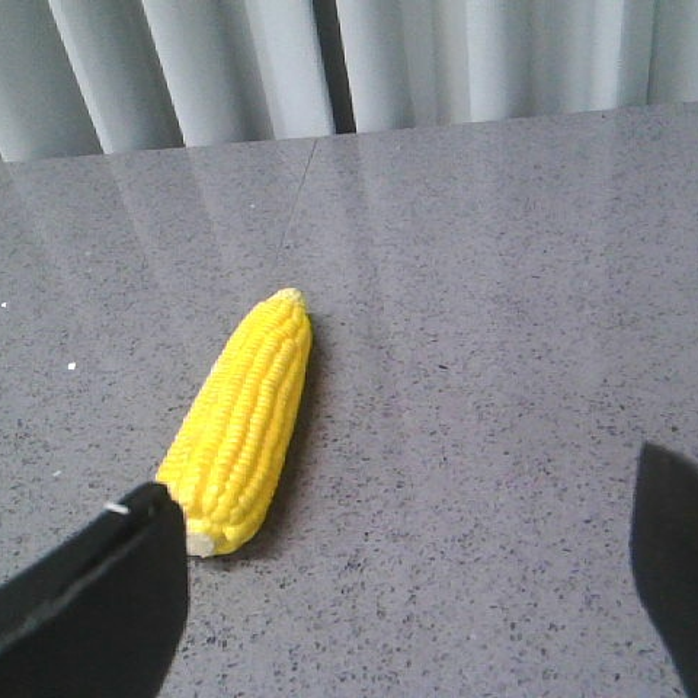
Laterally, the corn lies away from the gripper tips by 7.9cm left.
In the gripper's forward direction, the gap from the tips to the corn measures 17.1cm.
